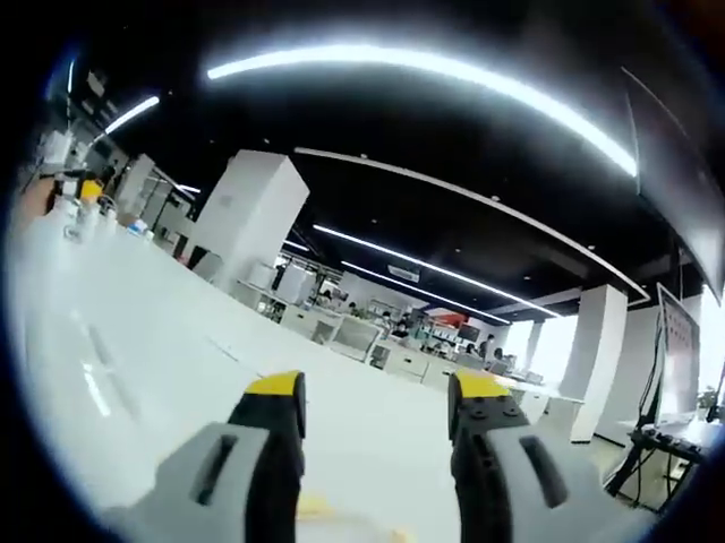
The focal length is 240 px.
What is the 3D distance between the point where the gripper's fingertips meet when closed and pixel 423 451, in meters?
0.341

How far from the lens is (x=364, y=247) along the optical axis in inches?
200.81

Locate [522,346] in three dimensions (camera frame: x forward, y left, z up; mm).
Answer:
(4585, -3395, -1718)

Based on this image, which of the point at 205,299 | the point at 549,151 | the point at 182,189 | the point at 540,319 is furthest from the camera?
the point at 540,319

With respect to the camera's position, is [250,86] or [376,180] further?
[376,180]

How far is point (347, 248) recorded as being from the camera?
5117mm

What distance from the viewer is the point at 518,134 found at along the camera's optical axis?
1695 mm

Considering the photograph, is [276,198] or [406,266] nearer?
[276,198]

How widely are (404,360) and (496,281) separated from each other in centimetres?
334.3

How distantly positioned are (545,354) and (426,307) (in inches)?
121.89

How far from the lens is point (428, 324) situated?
187.21 inches

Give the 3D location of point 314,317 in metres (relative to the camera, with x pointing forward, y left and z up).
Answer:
(2.456, 0.655, -0.477)

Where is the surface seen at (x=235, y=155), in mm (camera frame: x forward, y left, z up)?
(3383, 2544, 2118)

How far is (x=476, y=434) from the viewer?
6.0 centimetres

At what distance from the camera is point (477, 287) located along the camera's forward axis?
4.908 m

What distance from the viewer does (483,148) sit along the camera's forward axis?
6.840 feet

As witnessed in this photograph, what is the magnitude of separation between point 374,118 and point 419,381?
2.813m

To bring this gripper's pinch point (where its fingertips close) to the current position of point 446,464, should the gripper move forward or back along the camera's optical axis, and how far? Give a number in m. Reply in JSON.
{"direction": "forward", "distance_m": 0.168}

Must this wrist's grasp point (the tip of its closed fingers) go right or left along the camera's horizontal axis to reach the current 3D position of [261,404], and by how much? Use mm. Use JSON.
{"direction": "left", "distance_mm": 56}

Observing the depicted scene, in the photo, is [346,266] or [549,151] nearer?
[549,151]

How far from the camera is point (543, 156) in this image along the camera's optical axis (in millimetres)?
1767

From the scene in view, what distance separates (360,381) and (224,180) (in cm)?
387.1

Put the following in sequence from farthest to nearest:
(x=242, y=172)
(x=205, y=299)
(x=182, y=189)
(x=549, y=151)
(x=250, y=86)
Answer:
(x=182, y=189), (x=242, y=172), (x=250, y=86), (x=549, y=151), (x=205, y=299)

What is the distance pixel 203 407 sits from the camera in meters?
0.207

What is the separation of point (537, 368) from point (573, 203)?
3.938 metres

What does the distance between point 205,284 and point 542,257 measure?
4.287 metres

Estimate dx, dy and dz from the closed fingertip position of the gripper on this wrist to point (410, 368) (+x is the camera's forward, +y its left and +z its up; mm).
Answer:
(2092, -332, -894)
